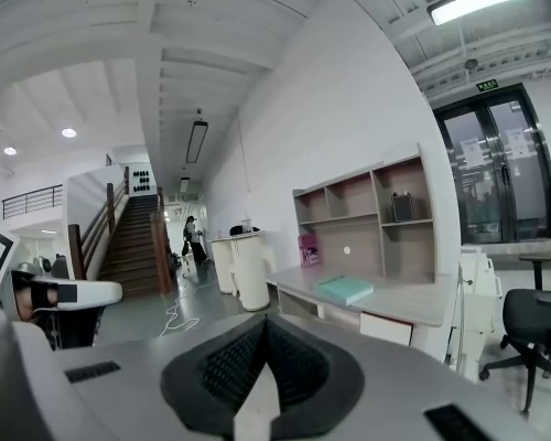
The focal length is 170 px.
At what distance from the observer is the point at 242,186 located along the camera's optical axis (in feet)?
7.601

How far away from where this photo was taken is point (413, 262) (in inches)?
27.91

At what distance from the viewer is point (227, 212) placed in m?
2.924

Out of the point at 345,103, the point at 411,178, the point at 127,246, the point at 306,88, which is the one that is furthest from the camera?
the point at 127,246

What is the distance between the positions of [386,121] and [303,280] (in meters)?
1.013

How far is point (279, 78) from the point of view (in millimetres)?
1410

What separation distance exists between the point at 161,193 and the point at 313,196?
4.223 meters

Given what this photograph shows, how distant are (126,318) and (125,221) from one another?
3.596 meters

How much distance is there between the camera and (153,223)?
2.231 m

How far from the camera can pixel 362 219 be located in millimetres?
956

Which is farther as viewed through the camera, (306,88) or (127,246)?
(127,246)

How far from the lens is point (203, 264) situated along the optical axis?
171.20 inches

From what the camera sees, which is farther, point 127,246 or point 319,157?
point 127,246

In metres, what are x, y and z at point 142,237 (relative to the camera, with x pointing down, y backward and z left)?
(0.378, -3.407, 3.269)

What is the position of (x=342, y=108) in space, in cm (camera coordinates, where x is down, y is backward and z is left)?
(-74.0, -96.1, -44.1)

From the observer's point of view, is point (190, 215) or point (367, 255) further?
point (190, 215)

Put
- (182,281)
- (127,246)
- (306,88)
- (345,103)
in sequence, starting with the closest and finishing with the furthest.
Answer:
(345,103), (306,88), (182,281), (127,246)

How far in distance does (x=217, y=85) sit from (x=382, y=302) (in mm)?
2576

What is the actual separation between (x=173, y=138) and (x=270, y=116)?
1985 millimetres

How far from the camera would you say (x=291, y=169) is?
145.4cm

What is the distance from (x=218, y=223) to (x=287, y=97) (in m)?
2.777

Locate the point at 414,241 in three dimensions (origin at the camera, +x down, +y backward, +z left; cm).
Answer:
(9.8, -70.6, -70.8)

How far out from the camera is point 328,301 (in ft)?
2.183
